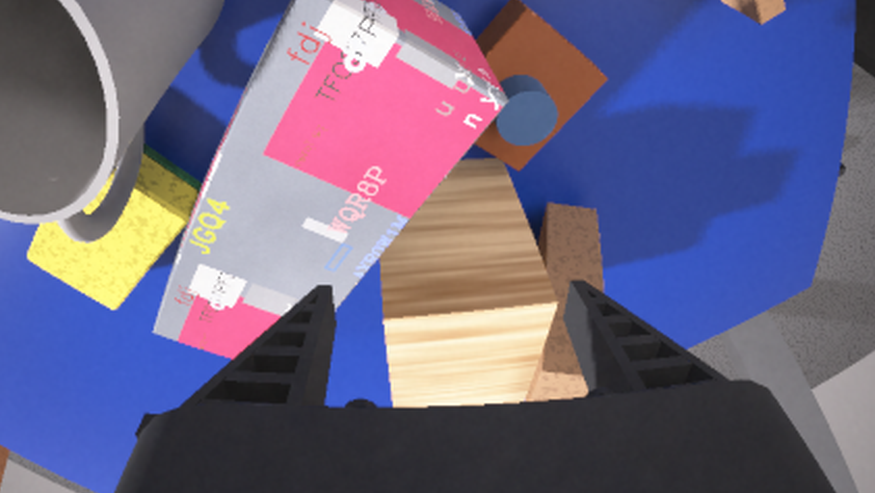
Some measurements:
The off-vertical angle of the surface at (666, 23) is 90 deg.
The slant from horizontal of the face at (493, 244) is 90 deg.
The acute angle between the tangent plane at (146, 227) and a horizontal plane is 0 deg.
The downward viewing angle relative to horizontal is 45 deg.
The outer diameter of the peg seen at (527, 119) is 2.5 cm.
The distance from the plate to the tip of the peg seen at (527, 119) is 1.5 cm.
